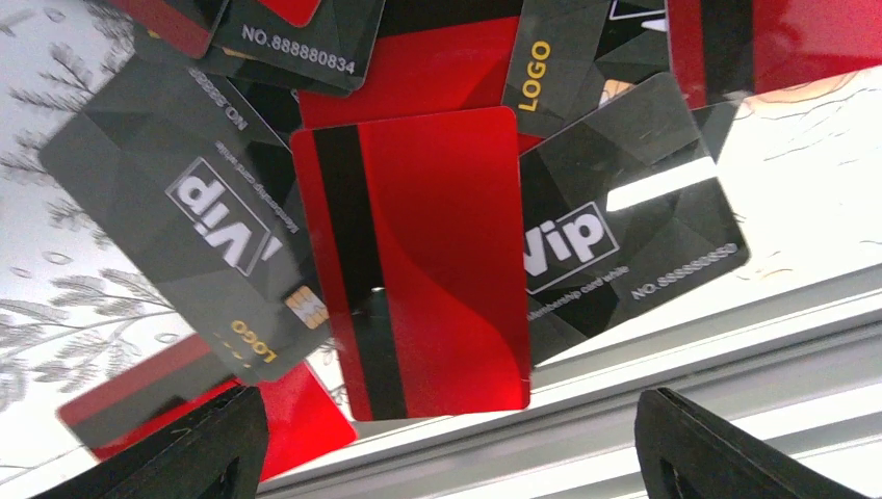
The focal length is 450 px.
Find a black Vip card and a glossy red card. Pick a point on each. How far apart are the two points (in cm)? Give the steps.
Black Vip card: at (170, 160), depth ≈ 11.5 cm
Glossy red card: at (412, 179), depth ≈ 11.2 cm
Difference in the image plane ≈ 6.3 cm
Depth difference = 11.5 - 11.2 = 0.3 cm
Straight-line distance = √(difference in the image plane² + depth difference²) = √(6.3² + 0.3²) = 6.3 cm
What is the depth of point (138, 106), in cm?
11.1
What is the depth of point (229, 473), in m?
0.081
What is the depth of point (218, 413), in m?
0.080
